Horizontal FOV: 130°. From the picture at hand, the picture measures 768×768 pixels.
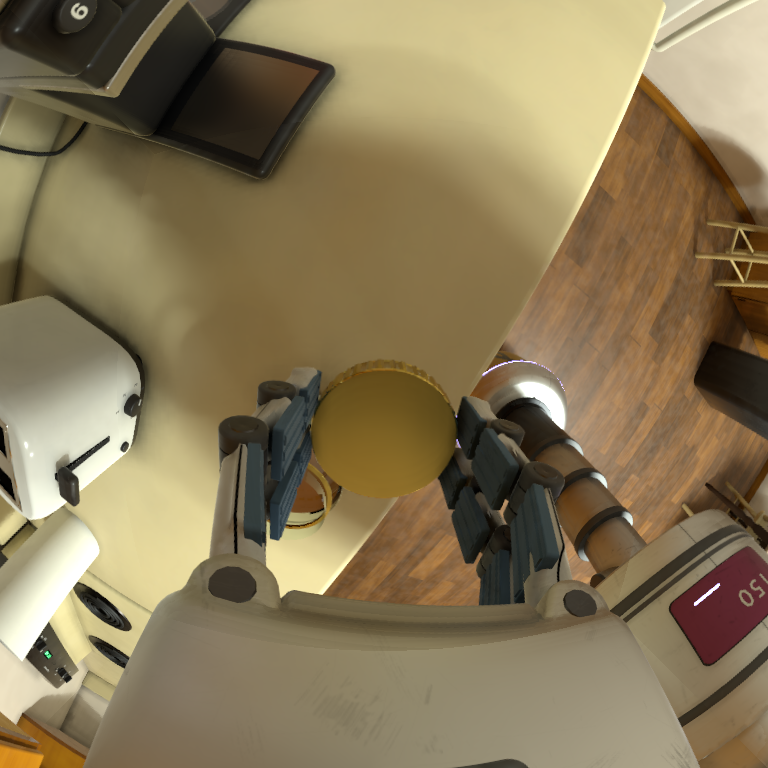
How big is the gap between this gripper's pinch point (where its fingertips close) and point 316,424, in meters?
0.032

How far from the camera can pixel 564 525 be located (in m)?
0.536

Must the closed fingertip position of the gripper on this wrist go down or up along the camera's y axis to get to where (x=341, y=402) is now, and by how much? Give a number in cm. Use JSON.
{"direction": "up", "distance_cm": 1.9}

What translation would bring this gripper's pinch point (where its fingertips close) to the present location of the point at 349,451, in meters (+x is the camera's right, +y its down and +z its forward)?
(-0.016, 0.004, 0.008)

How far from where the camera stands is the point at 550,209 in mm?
263

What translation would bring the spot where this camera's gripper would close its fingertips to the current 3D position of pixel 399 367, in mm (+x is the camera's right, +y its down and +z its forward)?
(6, -35, 1)

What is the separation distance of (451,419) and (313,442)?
6.4 centimetres

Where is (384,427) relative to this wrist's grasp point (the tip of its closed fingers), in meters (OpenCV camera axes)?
(0.000, -0.008, 0.004)

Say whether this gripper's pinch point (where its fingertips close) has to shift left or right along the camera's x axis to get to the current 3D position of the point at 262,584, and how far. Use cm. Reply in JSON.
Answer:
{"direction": "left", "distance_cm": 1.9}

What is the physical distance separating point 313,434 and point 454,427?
0.064 metres

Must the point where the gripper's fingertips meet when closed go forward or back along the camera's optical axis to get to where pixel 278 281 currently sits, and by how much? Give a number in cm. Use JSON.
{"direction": "forward", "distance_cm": 13.8}

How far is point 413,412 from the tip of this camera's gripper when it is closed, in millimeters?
20

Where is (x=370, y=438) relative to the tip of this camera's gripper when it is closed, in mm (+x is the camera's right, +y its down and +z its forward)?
(-6, -3, 6)

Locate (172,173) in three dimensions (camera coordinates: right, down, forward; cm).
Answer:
(-20.8, -20.7, 24.4)

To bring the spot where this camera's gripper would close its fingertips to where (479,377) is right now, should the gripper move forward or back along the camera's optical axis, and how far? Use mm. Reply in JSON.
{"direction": "forward", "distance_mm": 172}

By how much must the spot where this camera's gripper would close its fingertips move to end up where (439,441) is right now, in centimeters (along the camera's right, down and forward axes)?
(2.5, -0.1, 0.7)

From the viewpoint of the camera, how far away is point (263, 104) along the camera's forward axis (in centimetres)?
21.1

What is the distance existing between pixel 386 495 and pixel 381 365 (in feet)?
0.216

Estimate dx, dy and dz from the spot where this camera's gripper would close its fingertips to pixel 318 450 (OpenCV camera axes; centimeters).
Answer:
(-3.1, 0.4, 0.7)

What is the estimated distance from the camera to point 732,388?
1016 millimetres
